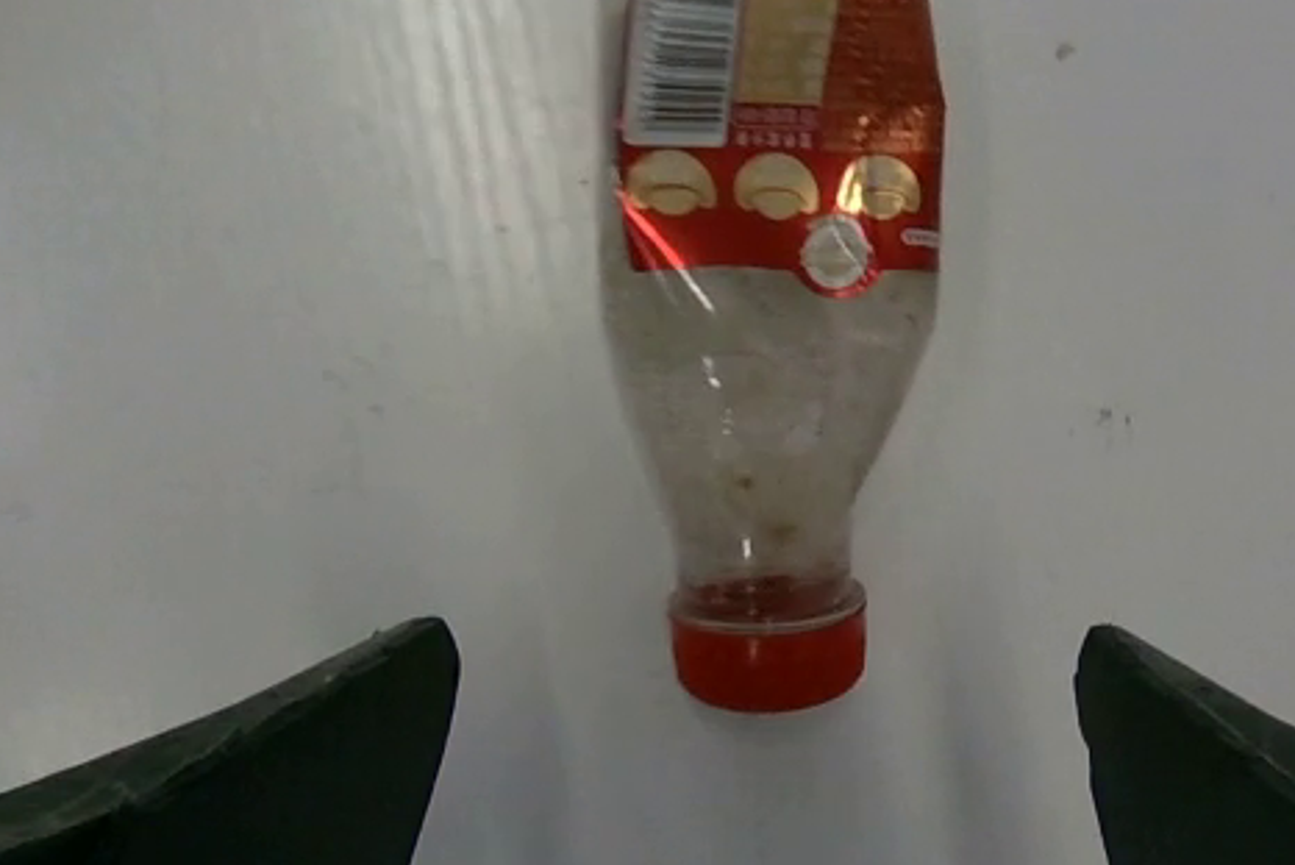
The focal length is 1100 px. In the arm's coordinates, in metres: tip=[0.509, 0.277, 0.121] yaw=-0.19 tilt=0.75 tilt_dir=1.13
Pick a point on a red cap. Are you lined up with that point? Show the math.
Red cap: at (737, 668)
Going straight down, the gripper lands at: (698, 558)
Error right in the image ≈ 0.006 m
Error up in the image ≈ -0.019 m
Image right, in the arm's axes = (cos(yaw), sin(yaw)) = (cos(-0.19), sin(-0.19)) = (0.982, -0.189)
Image up, in the arm's axes = (-sin(yaw), cos(yaw)) = (0.189, 0.982)
Move = error right * image right + error up * image up = 0.006 * (0.982, -0.189) + (-0.019) * (0.189, 0.982) = (0.002, -0.020) m
Target = tip + move = (0.509, 0.277) + (0.002, -0.020) = (0.511, 0.257) m
Length of the move = sqrt(0.002^2 + (-0.020)^2) = 0.02010 m
Lined up (within 0.02 m)? 0.02010 >= 0.02, so no
